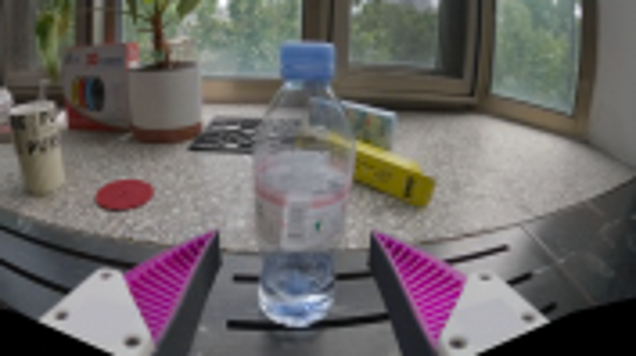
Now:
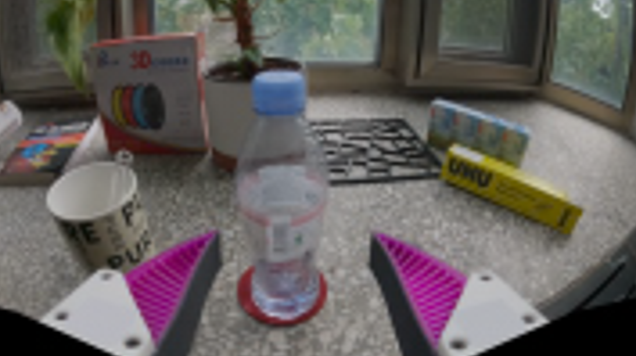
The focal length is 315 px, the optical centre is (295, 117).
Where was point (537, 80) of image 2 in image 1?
[469, 92]
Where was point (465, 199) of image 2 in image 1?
hidden
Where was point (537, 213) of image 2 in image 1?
[379, 182]
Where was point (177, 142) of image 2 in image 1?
[112, 121]
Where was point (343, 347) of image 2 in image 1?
[137, 226]
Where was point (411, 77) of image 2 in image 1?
hidden
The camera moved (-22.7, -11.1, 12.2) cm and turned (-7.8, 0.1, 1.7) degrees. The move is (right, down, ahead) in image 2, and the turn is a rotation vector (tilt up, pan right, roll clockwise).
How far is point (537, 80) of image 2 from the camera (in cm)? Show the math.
Same point in image 1: (469, 92)
Lens distortion: too large to triangulate
Depth by eye: about 84.5 cm
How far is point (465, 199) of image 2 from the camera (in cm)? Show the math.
Same point in image 1: hidden, so can't triangulate
Depth by eye: about 41.1 cm
